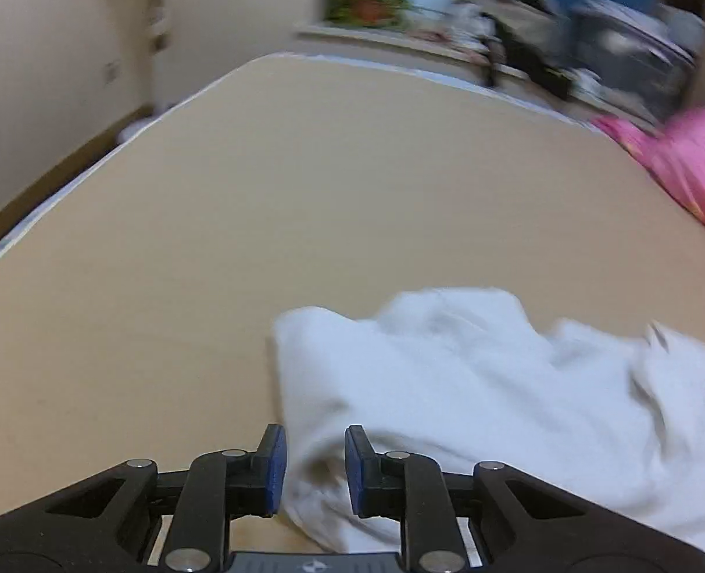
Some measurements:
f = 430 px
Weighing the surface at (274, 286) against the surface at (75, 560) for camera distance, the nearer is the surface at (75, 560).
The surface at (108, 92) lies at roughly 1.439 m from the camera.
In this image, the depth of the surface at (376, 562) is roughly 0.058 m.
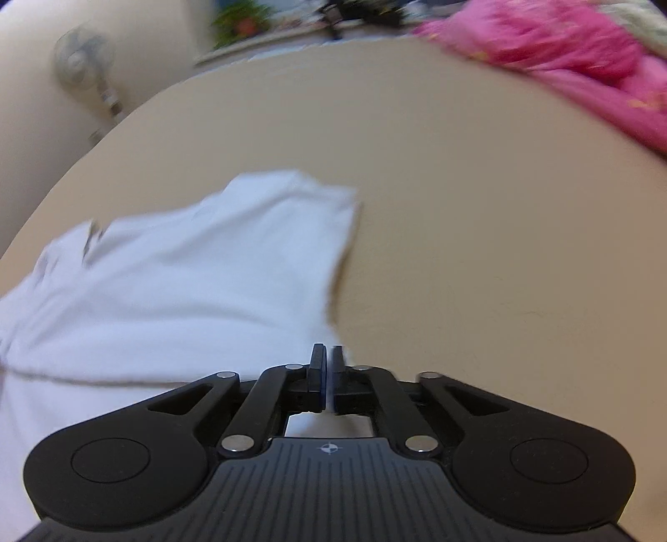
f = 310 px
Weighing the surface at (457, 249) against the surface at (453, 496) for camera distance, the nearer is the surface at (453, 496).
The surface at (344, 18) lies at roughly 1.254 m from the camera.
In this image, the depth of the surface at (109, 299) is roughly 0.213 m.
